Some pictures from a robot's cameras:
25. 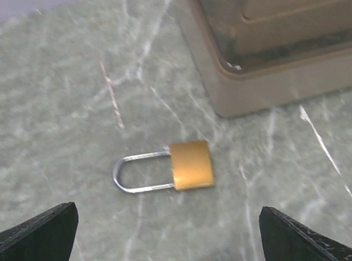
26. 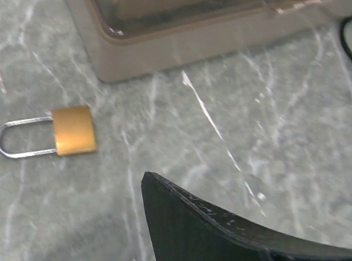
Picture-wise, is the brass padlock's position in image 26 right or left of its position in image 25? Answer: Left
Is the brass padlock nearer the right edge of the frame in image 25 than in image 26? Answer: Yes
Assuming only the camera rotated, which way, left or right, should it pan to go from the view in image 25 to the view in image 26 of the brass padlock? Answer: Right
